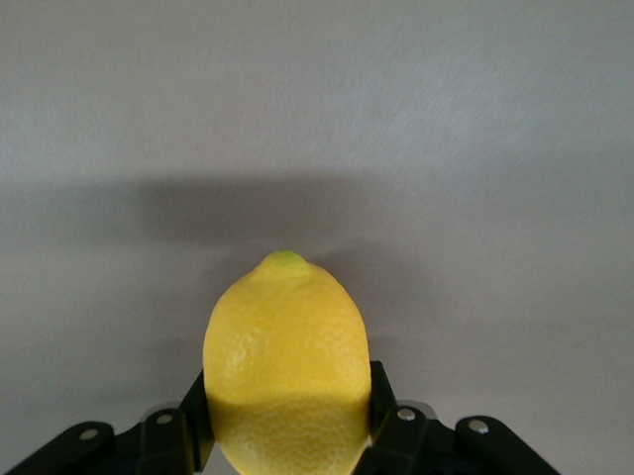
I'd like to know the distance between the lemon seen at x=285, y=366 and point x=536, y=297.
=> 11.7 centimeters.
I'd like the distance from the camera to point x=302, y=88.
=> 15.3 centimeters.
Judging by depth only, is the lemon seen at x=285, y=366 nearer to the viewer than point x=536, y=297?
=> Yes.
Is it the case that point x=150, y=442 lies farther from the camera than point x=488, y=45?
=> No.
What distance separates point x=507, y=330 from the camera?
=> 17.2 centimeters.
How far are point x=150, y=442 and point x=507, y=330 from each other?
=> 14.8 centimeters.
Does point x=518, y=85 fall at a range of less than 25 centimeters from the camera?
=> Yes.
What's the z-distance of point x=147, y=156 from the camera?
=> 15.9 centimeters.
